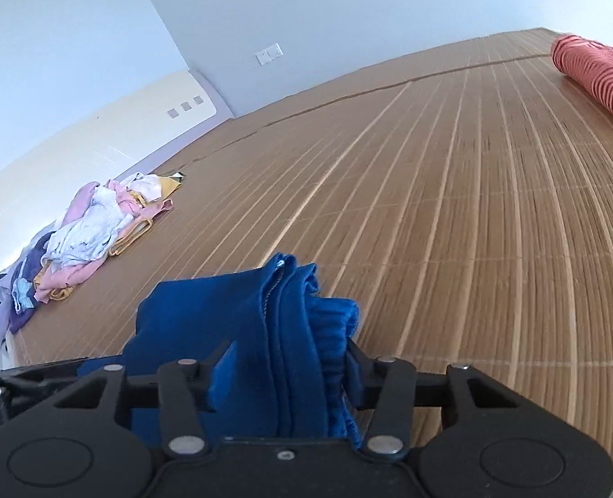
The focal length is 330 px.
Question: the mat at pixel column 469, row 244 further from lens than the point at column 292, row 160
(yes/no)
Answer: No

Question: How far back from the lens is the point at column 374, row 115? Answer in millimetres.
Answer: 534 millimetres.

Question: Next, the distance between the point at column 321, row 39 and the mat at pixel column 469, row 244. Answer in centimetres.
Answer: They're about 175 centimetres apart.

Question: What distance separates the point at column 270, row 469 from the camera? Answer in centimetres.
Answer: Looks like 5 centimetres.

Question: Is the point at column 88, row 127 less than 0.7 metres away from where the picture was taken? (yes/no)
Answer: No

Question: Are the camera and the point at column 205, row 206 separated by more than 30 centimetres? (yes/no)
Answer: Yes

